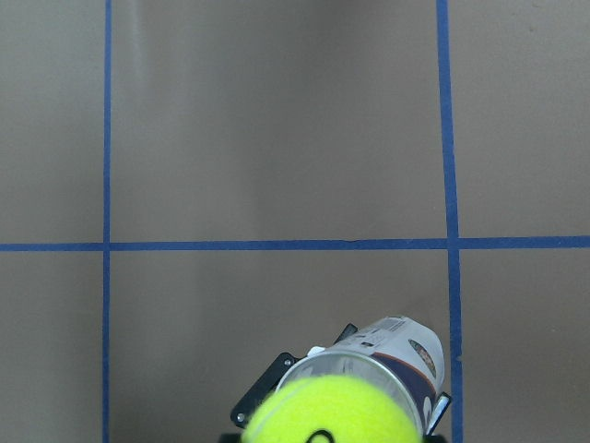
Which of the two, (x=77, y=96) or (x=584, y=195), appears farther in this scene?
(x=77, y=96)

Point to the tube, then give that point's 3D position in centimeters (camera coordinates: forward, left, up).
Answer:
(400, 351), at (24.9, -6.2, -7.7)

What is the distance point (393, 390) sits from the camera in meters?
0.208

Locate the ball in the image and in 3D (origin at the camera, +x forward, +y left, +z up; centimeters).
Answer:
[331,411], at (13.5, -1.1, -6.1)

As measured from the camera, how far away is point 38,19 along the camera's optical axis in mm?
579

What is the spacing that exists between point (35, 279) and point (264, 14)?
447 millimetres

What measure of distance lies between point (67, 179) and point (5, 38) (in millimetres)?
240

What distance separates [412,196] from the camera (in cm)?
40.4

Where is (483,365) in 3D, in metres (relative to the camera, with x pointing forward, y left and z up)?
(0.378, -0.168, -0.130)

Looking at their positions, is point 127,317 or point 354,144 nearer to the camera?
point 354,144

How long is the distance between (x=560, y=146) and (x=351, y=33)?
221 mm

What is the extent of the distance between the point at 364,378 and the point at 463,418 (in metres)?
0.233

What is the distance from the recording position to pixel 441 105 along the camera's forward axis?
0.398 meters

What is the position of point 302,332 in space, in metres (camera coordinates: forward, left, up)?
(0.436, -0.008, -0.116)

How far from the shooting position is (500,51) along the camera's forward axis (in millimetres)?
382

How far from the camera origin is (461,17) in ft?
1.293

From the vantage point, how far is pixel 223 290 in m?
0.469

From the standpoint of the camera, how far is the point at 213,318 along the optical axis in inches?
18.61

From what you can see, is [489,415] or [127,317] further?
[127,317]
